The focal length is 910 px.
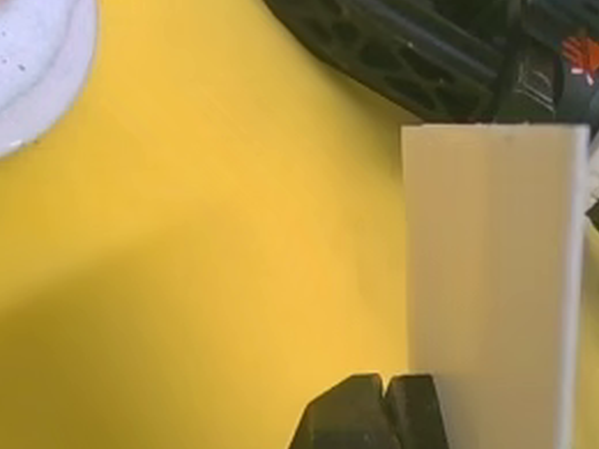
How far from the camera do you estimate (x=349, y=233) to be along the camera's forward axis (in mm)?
214

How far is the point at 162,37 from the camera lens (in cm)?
20.3

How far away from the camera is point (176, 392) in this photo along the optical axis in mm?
149

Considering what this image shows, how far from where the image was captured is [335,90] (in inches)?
9.70

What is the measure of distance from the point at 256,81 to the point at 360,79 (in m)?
0.041

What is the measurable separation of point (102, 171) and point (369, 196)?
0.082 meters

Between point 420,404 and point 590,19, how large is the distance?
190 mm

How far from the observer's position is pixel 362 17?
23.9cm

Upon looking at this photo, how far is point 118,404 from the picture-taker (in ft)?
0.459

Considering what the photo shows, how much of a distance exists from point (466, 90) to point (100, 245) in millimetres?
121

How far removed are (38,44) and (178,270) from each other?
0.045m

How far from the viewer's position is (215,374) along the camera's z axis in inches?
6.23

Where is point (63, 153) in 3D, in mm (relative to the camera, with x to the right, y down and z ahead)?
(-41, -12, 163)

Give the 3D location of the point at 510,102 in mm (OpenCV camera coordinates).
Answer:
(53, -30, 232)

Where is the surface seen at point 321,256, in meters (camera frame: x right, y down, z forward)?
(0.005, 0.008, 0.201)

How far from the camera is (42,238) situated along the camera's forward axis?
15.0cm

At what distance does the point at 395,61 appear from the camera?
0.244 m
